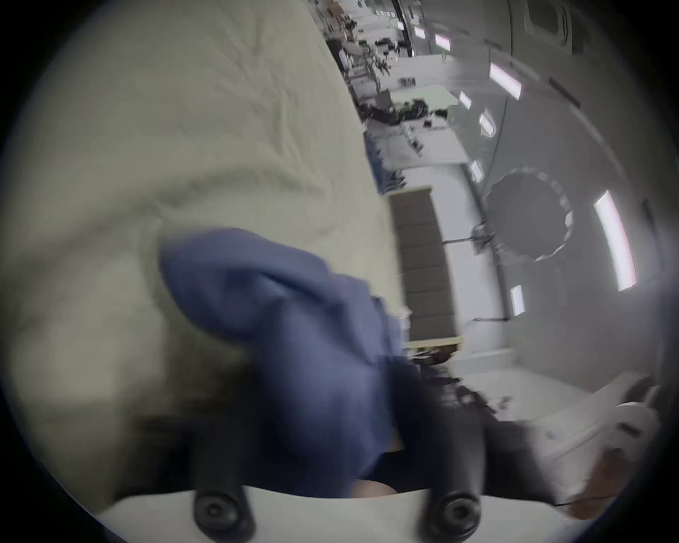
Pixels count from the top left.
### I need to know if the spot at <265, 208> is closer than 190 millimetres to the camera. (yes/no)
Yes.

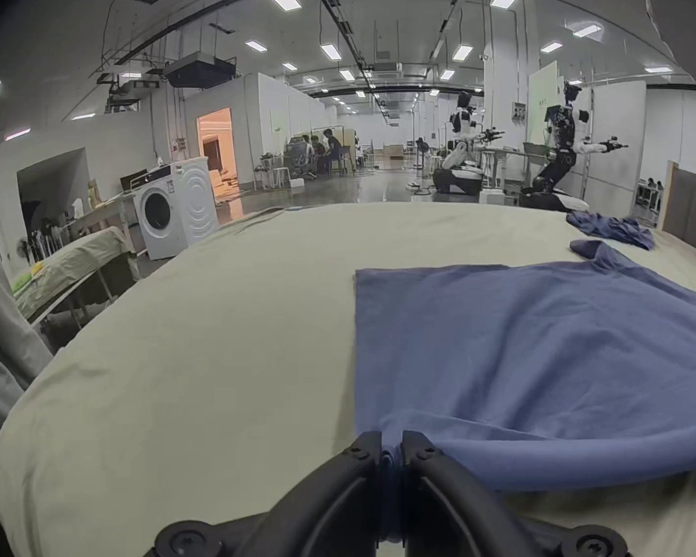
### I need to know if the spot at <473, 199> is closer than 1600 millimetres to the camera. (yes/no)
No.

